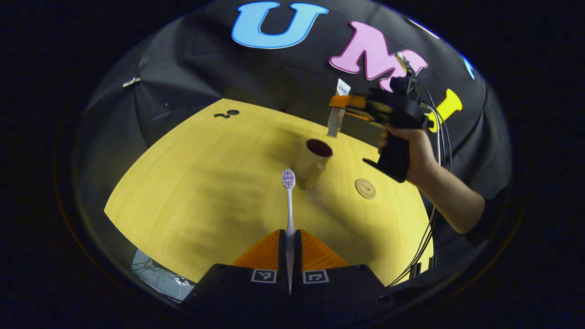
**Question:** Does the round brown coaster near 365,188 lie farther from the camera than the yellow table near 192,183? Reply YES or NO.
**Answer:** YES

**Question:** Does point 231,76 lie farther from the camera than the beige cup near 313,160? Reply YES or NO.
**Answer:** YES

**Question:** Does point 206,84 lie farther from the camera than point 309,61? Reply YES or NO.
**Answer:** YES

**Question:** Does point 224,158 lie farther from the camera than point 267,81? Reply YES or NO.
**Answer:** NO

